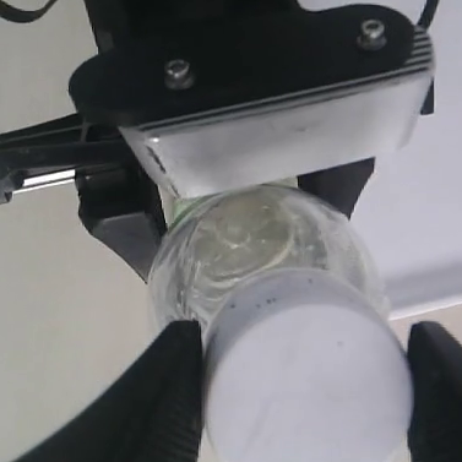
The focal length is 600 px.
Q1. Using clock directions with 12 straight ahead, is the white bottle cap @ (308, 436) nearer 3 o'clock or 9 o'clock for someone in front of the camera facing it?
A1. 9 o'clock

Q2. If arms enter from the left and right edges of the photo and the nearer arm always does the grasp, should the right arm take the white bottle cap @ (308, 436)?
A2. yes

